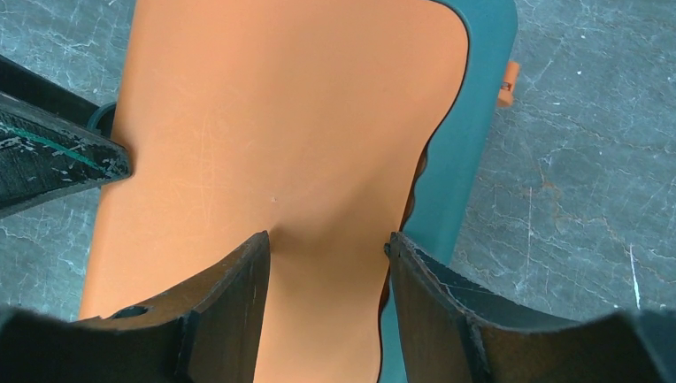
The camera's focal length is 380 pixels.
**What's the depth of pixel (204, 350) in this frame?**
2.9 inches

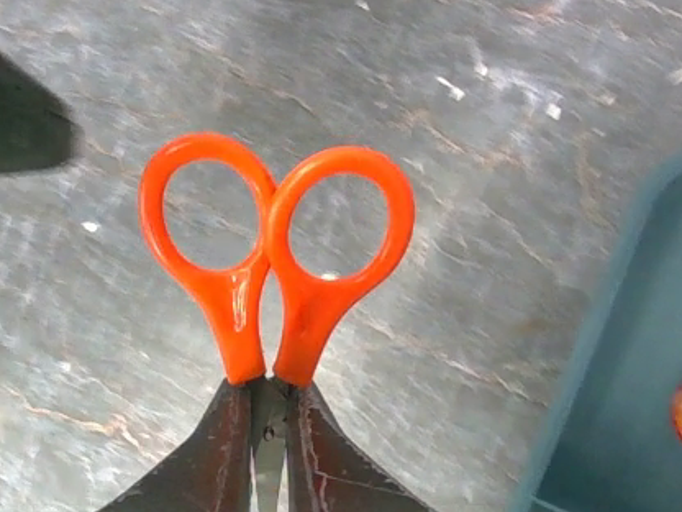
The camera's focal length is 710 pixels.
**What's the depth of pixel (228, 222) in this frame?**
10.4 inches

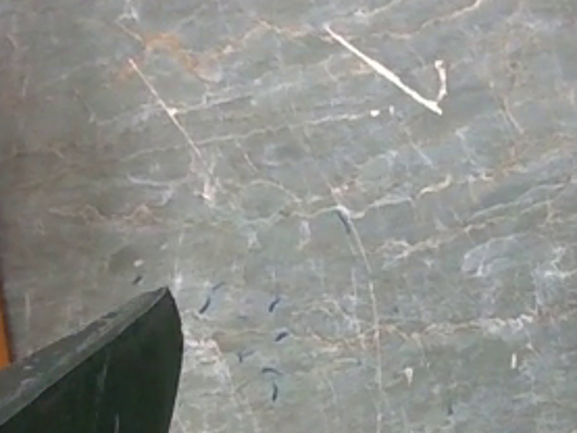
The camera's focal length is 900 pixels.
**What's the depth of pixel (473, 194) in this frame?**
14.0 inches

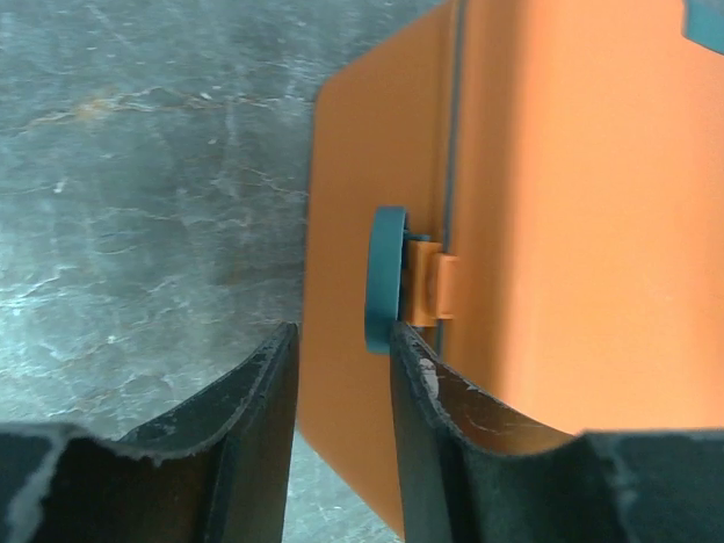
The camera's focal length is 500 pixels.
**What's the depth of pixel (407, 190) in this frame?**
7.0 inches

